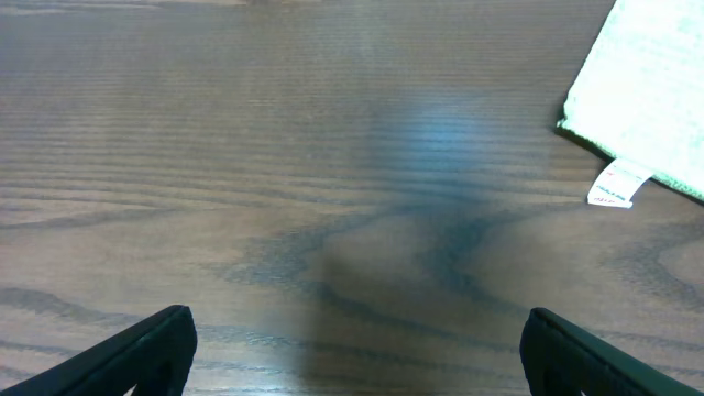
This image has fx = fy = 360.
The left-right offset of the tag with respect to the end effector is 16.3 cm to the right.
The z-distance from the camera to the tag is 21.3 cm.
